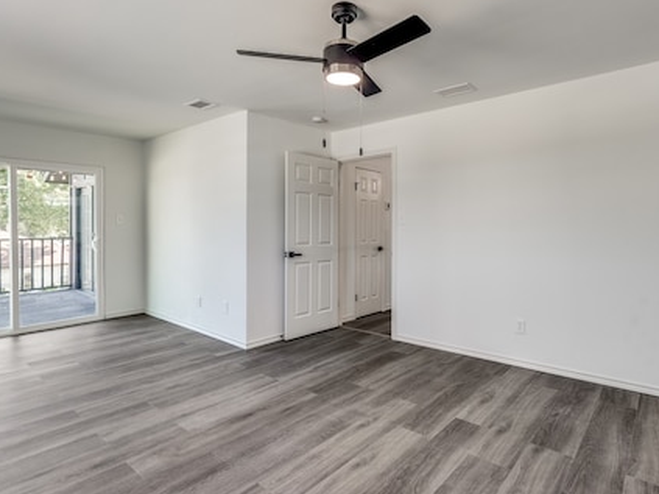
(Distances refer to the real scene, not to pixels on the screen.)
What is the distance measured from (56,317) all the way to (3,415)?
279 cm

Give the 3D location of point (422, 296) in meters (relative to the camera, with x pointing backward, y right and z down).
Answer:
(-4.35, 1.05, 0.54)

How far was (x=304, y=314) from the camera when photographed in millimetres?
4862

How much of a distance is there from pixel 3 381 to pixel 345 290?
356 centimetres

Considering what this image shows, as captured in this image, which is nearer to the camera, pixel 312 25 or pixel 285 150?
pixel 312 25

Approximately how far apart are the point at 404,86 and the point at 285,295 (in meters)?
2.62

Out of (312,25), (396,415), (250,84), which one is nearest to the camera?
(312,25)

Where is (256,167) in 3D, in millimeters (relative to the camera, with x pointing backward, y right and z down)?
(-4432, -792, -898)

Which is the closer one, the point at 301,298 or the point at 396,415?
the point at 396,415

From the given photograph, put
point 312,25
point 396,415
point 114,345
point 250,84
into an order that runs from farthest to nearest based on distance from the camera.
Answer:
point 114,345, point 250,84, point 396,415, point 312,25

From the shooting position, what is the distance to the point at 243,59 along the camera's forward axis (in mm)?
2962

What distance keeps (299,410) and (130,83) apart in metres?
3.09

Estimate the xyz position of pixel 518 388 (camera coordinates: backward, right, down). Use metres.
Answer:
(-3.18, 1.54, 1.14)

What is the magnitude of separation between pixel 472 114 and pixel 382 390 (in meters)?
2.76

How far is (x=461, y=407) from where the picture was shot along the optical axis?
2.92m

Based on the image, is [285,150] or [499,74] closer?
[499,74]

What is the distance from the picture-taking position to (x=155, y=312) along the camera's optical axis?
6016mm

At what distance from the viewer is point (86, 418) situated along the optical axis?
295cm

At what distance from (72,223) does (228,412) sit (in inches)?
164

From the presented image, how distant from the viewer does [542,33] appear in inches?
95.4

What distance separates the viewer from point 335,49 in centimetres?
207

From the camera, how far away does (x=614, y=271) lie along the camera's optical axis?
3069mm

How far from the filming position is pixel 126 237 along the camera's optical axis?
601cm
